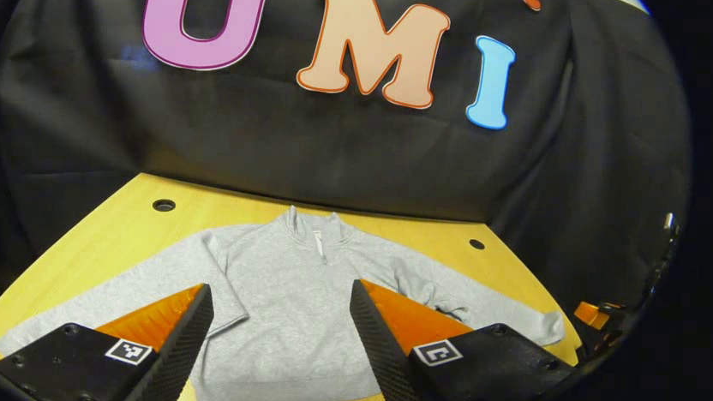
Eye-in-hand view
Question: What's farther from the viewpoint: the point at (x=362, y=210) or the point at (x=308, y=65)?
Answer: The point at (x=362, y=210).

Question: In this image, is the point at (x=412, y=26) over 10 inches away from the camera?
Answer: Yep.

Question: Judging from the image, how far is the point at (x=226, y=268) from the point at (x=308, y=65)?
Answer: Roughly 18 inches.

